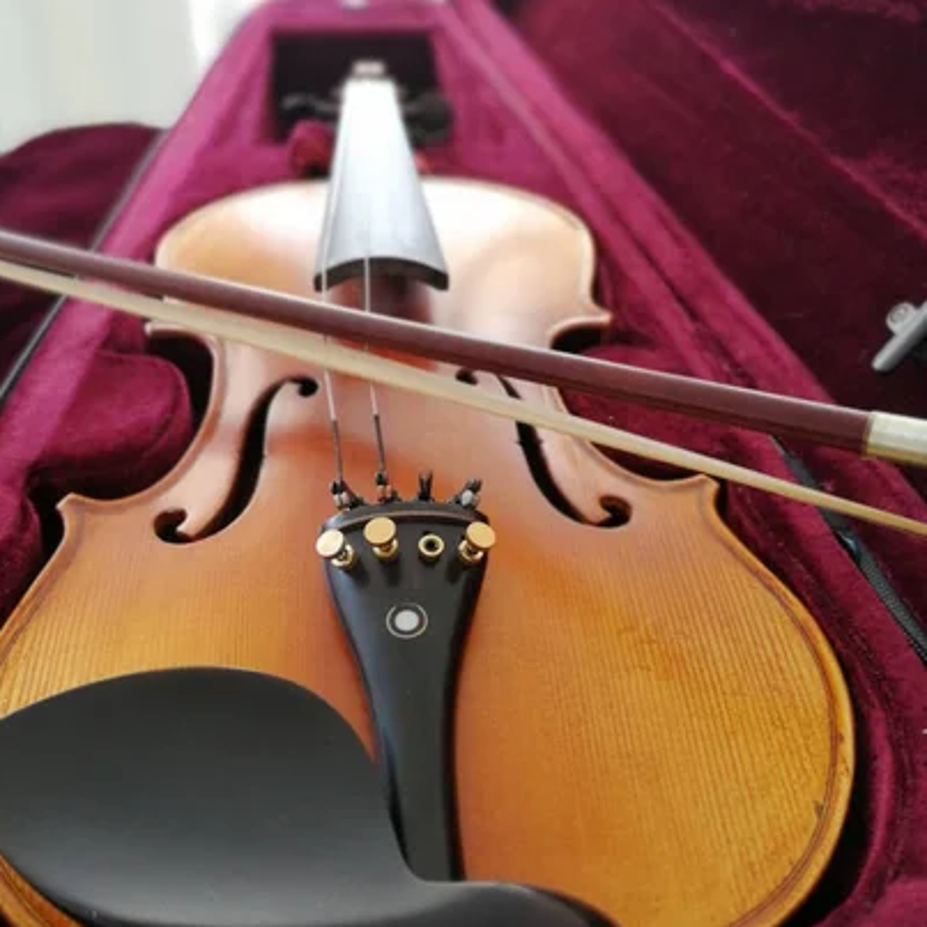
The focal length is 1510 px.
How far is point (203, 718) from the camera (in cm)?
30.3
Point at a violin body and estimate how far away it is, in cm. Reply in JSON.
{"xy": [569, 629], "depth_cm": 33.4}
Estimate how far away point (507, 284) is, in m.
0.472
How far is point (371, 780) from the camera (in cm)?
29.3
